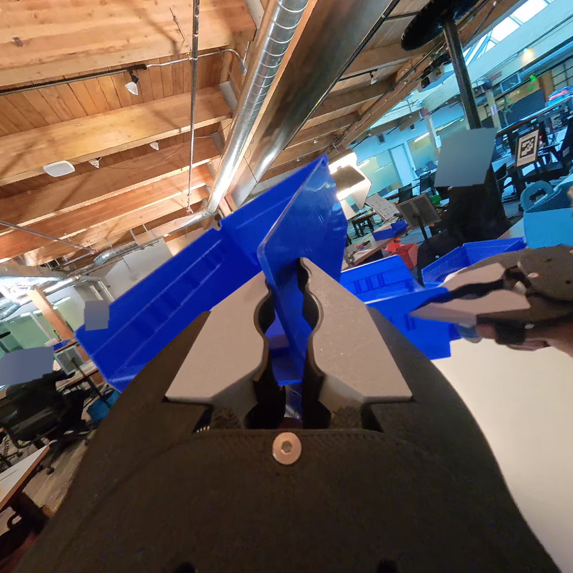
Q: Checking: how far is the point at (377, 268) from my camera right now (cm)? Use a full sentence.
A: In this image, the depth of the point at (377, 268) is roughly 48.2 centimeters.
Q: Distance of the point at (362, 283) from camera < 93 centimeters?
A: Yes.
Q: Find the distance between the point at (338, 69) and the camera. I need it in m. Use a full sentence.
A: In camera coordinates, the point at (338, 69) has a depth of 2.167 meters.
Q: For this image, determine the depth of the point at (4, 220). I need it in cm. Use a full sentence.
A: The camera is separated from the point at (4, 220) by 341.3 centimeters.
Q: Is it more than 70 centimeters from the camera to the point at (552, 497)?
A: No.
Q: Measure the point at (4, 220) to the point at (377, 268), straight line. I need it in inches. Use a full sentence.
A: The actual distance between the point at (4, 220) and the point at (377, 268) is close to 204.1 inches.
